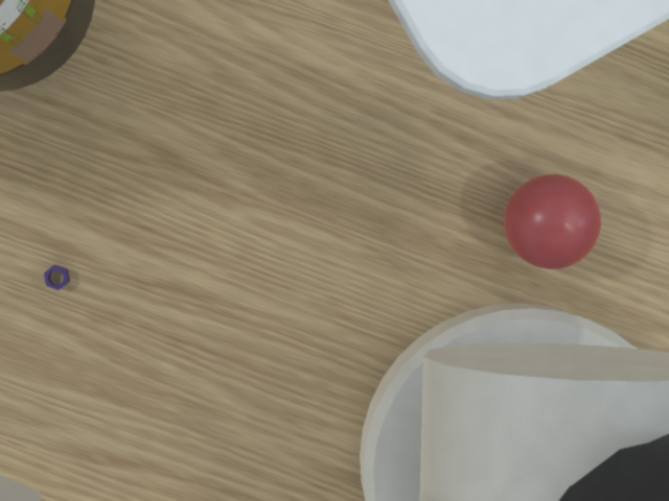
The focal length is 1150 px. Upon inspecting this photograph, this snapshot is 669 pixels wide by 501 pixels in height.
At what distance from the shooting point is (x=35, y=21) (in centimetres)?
41.7

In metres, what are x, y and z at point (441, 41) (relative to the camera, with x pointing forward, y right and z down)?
(0.200, 0.019, -0.036)

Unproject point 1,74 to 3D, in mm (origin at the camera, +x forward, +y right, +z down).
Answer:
(451, -131, -69)

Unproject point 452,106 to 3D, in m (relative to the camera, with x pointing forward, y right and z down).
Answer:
(0.498, 0.051, -0.062)

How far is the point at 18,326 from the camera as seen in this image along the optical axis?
496 millimetres

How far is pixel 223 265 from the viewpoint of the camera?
1.633 feet

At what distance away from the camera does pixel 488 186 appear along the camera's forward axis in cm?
50.0

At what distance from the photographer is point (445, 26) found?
0.657 feet

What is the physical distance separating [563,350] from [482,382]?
0.07 meters

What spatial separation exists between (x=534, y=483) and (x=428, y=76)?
0.676ft

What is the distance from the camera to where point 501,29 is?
200 mm

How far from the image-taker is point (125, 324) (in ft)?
1.63

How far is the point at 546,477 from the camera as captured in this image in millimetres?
353

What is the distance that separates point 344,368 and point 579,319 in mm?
103

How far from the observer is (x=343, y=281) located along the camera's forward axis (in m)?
0.50

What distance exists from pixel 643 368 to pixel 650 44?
0.587 feet

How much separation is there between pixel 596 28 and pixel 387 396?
28.6cm
